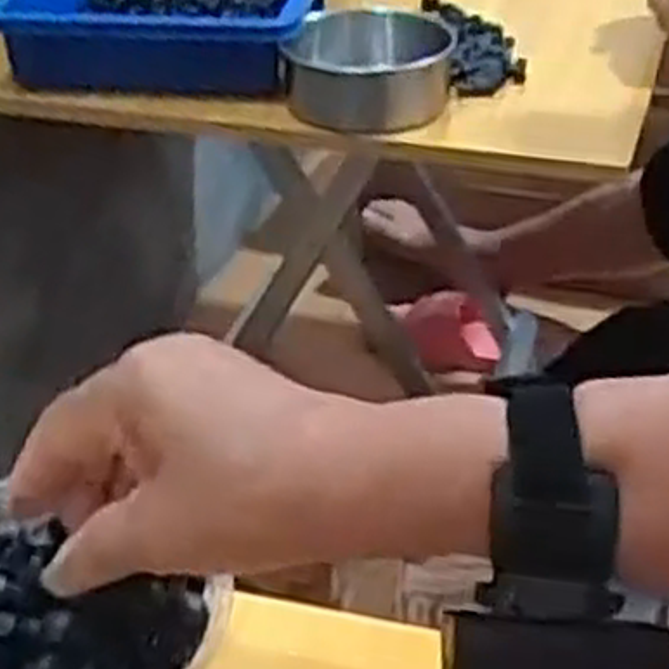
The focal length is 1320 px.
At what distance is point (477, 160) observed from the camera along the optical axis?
3.101 ft

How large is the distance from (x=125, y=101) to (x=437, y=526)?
0.693 meters

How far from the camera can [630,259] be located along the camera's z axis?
150.9 centimetres

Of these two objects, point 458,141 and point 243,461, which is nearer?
point 243,461

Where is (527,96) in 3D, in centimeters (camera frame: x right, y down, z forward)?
(15.0, -18.5, 100.8)

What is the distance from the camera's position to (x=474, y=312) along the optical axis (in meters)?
1.621

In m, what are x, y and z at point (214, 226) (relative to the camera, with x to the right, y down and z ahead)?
(-0.163, -0.148, 1.787)

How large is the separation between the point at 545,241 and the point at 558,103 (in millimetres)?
545

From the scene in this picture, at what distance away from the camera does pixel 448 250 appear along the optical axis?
154.7cm

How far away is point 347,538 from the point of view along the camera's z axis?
0.403m

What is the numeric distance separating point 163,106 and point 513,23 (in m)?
0.595

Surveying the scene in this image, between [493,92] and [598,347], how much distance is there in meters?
0.256

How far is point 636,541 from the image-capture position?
1.269 ft

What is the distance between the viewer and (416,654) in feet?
1.742

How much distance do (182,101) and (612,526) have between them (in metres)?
0.693

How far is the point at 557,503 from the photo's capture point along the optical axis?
15.14 inches

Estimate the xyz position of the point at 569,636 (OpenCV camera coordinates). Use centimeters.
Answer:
(7.2, 9.2, 41.1)

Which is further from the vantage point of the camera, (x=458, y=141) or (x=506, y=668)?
(x=458, y=141)

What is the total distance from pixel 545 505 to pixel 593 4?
46.23 inches

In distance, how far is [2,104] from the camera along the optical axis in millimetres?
1050
